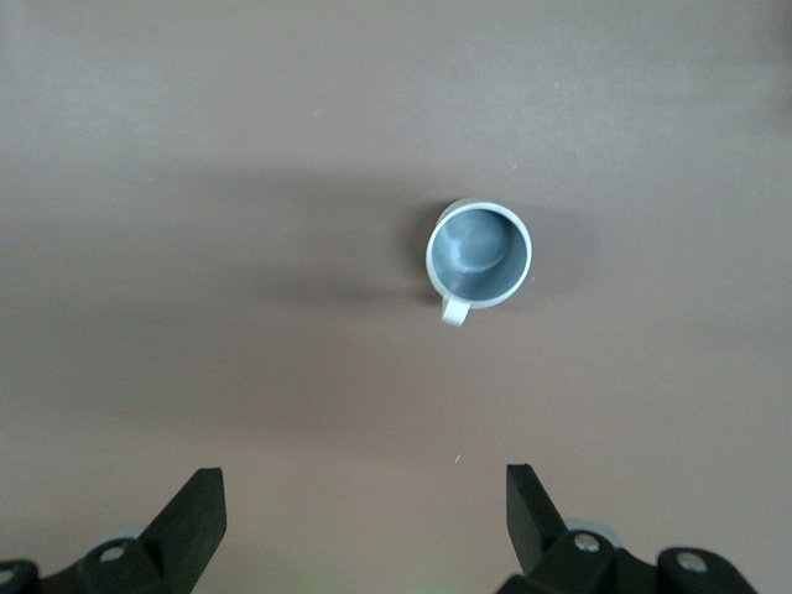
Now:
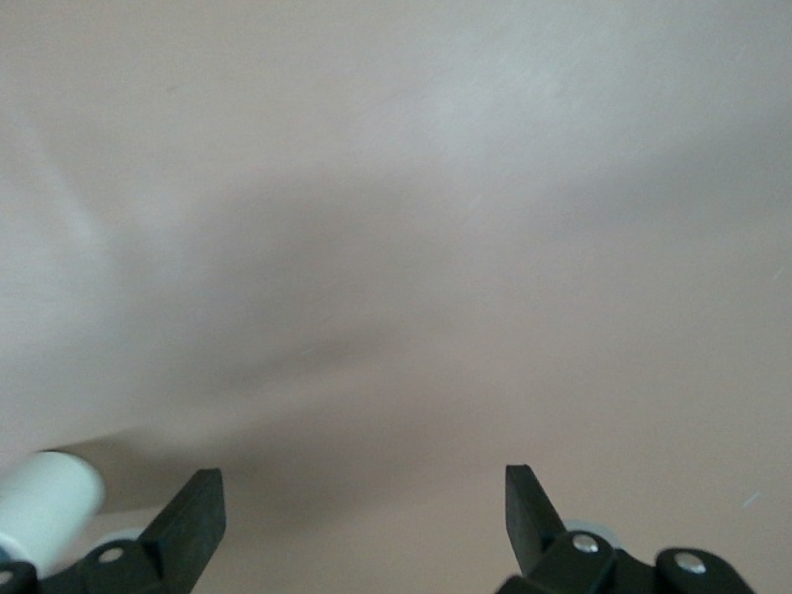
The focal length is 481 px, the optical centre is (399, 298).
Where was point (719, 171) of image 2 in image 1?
[519, 166]
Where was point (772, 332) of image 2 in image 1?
[521, 320]
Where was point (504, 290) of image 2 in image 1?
[322, 191]
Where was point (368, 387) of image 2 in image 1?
[192, 227]
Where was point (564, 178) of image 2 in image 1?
[397, 119]
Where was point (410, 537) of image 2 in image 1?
[187, 369]
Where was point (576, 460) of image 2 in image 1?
[335, 361]
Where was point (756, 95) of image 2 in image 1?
[565, 117]
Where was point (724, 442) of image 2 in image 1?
[457, 397]
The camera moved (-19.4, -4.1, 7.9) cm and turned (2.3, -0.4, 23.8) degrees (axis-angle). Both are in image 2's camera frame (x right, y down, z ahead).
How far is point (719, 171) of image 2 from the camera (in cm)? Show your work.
Match in image 1: (519, 166)
Lens distortion: small
Corrected for the turn = (519, 166) rotated by (-2.3, 0.4, -23.8) degrees = (462, 149)
Parallax in x = 462 − 719 = -257 px
Pixels from centre = 462 − 399 = 63 px
Depth = (focal length × move right − pixels from centre × move ahead) / parallax = (481 × (-19.4) − 63 × 7.9) / (-257) = (-9331.4 − 497.7) / (-257) = -9829.1 / (-257) = 38.2 cm
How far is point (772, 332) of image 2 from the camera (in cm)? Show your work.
Match in image 1: (521, 320)
Lens distortion: small
Corrected for the turn = (521, 320) rotated by (-2.3, 0.4, -23.8) degrees = (527, 287)
Parallax in x = 527 − 772 = -245 px
Pixels from centre = 527 − 399 = 128 px
Depth = (focal length × move right − pixels from centre × move ahead) / parallax = (481 × (-19.4) − 128 × 7.9) / (-245) = (-9331.4 − 1011.2) / (-245) = -10342.6 / (-245) = 42.2 cm
